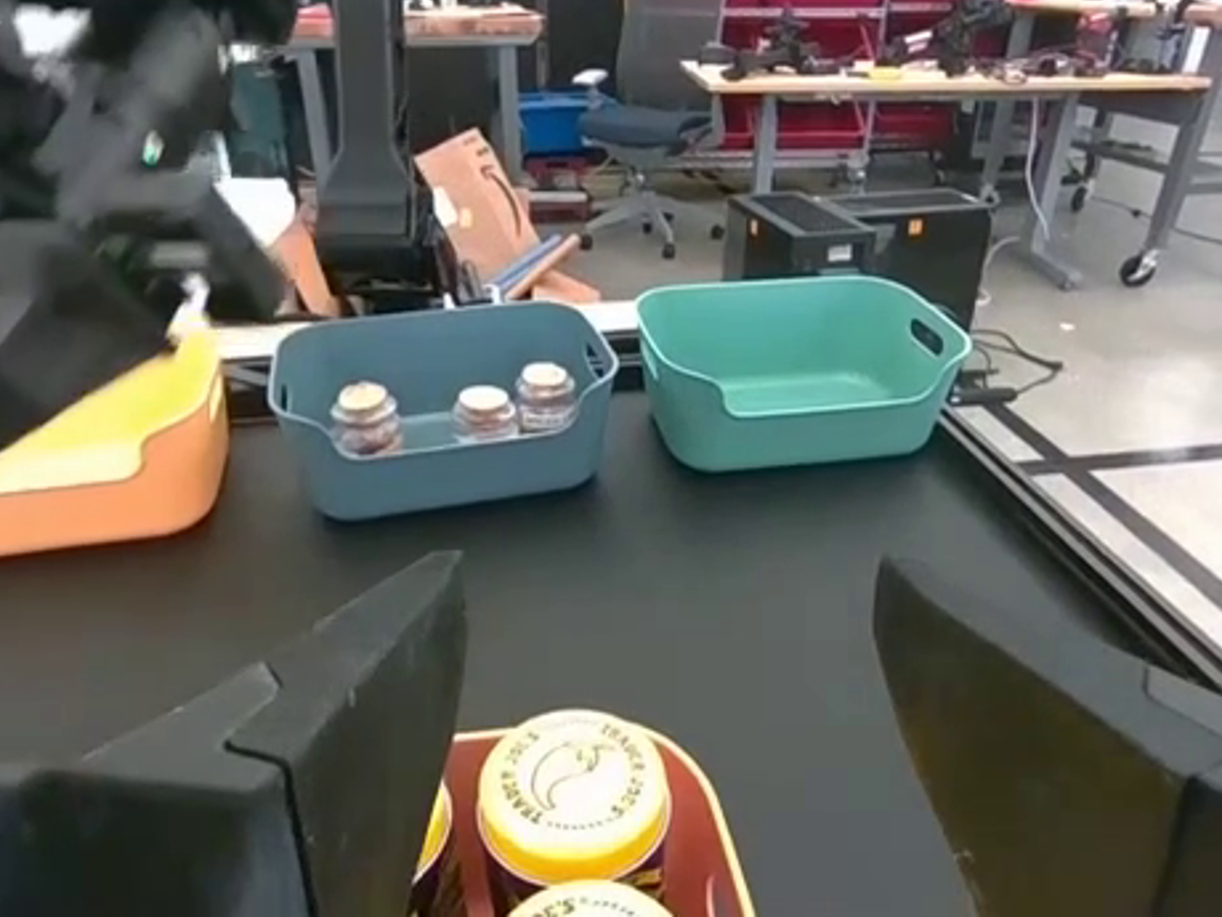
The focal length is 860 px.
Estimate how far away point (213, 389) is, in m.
0.52
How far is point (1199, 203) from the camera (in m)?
3.94
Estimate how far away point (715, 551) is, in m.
0.49
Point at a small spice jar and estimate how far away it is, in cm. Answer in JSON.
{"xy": [548, 407], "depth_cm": 54.2}
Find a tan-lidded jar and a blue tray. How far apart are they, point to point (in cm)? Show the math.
Tan-lidded jar: pixel (572, 812), depth ≈ 21.2 cm
Blue tray: pixel (429, 354), depth ≈ 59.7 cm
Gap in the image plane ≈ 18.8 cm
Depth gap = 59.7 - 21.2 = 38.5 cm
Distance = √(gap in the image plane² + depth gap²) = √(18.8² + 38.5²) = 42.8 cm
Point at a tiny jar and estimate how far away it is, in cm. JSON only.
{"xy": [482, 413], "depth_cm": 51.3}
